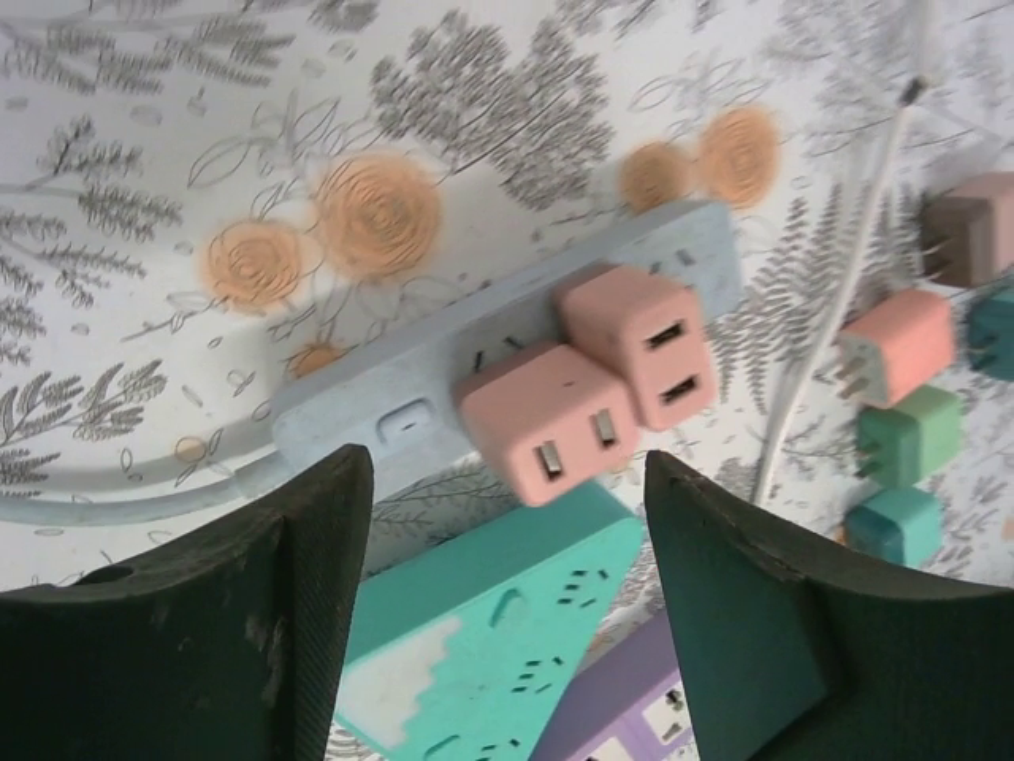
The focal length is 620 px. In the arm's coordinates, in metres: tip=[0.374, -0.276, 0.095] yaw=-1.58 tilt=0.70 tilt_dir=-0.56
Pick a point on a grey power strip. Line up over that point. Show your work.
Grey power strip: at (385, 400)
Going straight down, the gripper lands at: (452, 408)
Gap right in the image ≈ -0.017 m
Gap up in the image ≈ 0.000 m
Image right, in the arm's axes = (cos(yaw), sin(yaw)) = (cos(-1.58), sin(-1.58)) = (-0.009, -1.000)
Image up, in the arm's axes = (-sin(yaw), cos(yaw)) = (1.000, -0.009)
Move = gap right × image right + gap up × image up = -0.017 × (-0.009, -1.000) + 0.000 × (1.000, -0.009) = (0.000, 0.017) m
New position = tip + move = (0.374, -0.276) + (0.000, 0.017) = (0.374, -0.259) m
Length of the move = √(0.000² + 0.017²) = 0.017 m
Lined up to begin with (within 0.02 m)? 0.017 < 0.02, so yes
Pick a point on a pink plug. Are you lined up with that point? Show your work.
Pink plug: at (636, 321)
Going straight down, the gripper lands at: (452, 408)
Gap right in the image ≈ 0.042 m
Gap up in the image ≈ 0.028 m
Image right, in the arm's axes = (cos(yaw), sin(yaw)) = (cos(-1.58), sin(-1.58)) = (-0.009, -1.000)
Image up, in the arm's axes = (-sin(yaw), cos(yaw)) = (1.000, -0.009)
Move = gap right × image right + gap up × image up = 0.042 × (-0.009, -1.000) + 0.028 × (1.000, -0.009) = (0.028, -0.042) m
New position = tip + move = (0.374, -0.276) + (0.028, -0.042) = (0.402, -0.318) m
Length of the move = √(0.028² + (-0.042)²) = 0.050 m
Lined up (within 0.02 m)? 0.050 ≥ 0.02, so no
